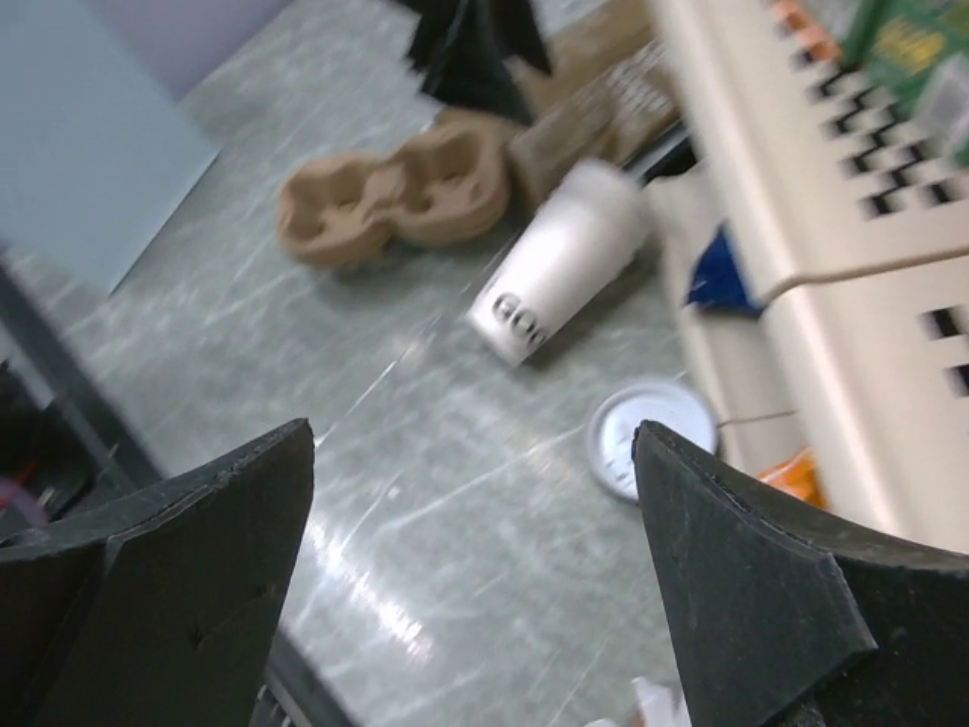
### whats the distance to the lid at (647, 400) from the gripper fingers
Roughly 0.323 m.

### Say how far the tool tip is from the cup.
Roughly 0.343 m.

